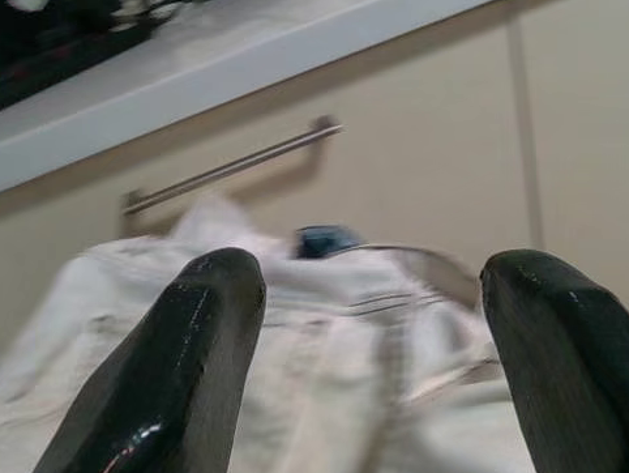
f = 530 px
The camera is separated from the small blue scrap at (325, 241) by 393 millimeters.
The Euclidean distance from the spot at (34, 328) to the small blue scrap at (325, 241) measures 195 millimeters.
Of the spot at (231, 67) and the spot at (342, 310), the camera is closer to the spot at (342, 310).
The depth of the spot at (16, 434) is 260 millimeters.
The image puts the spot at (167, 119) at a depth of 417 millimeters.
